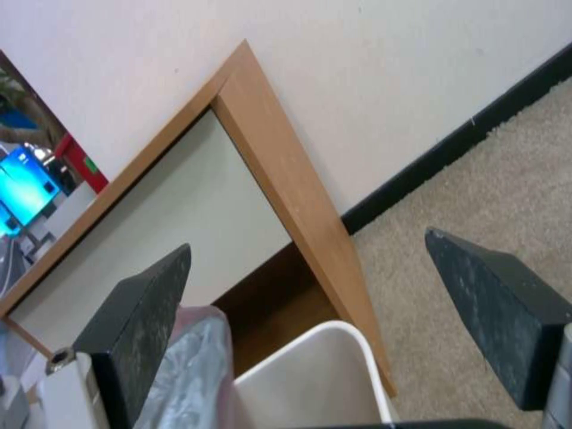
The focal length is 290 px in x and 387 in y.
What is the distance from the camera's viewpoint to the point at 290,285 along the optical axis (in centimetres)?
68.1

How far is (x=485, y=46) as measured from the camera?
0.653 meters

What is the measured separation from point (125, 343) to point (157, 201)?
0.289 meters

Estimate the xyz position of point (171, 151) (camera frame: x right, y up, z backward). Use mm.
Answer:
(-125, 52, -317)

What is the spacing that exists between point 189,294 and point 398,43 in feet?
1.903

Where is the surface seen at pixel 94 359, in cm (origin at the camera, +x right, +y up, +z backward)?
(-4.7, -2.6, -7.0)

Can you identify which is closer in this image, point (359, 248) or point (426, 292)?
point (426, 292)

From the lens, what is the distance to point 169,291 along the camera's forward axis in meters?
0.104

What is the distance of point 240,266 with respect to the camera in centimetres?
39.1

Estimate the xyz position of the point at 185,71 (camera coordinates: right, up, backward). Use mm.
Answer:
(-219, 234, -627)

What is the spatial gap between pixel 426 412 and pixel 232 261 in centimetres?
34.3

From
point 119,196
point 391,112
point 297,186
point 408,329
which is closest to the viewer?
point 119,196

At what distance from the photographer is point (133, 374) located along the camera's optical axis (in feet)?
0.261

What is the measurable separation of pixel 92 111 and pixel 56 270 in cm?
38.4

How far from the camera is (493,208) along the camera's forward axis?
586 millimetres

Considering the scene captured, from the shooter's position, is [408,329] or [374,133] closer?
[408,329]

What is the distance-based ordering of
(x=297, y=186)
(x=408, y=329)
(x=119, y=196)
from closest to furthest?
(x=119, y=196)
(x=297, y=186)
(x=408, y=329)

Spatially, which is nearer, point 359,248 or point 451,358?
point 451,358

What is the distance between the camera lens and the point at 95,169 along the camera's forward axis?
0.839 metres

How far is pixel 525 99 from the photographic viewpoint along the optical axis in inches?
27.59

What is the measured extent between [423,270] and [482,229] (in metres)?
0.128

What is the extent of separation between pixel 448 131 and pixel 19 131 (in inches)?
54.72

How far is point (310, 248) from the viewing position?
37.1cm
